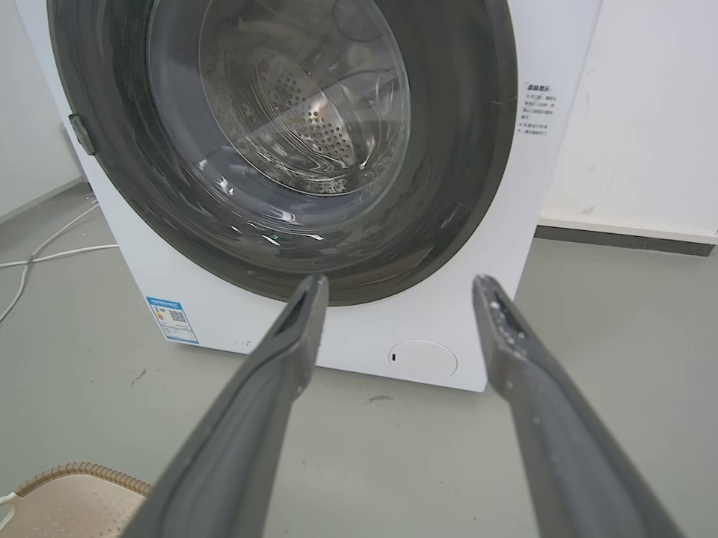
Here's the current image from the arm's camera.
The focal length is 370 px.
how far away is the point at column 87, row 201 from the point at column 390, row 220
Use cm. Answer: 139.6 centimeters
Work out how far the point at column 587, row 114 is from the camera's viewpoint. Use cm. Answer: 85.2 centimeters
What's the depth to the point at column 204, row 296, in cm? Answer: 65.5 centimeters
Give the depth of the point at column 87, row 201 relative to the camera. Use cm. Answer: 138.7 centimeters
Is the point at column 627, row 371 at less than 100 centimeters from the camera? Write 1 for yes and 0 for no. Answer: 1
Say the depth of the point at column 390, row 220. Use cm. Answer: 43.6 centimeters
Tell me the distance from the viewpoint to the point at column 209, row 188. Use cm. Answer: 50.9 centimeters
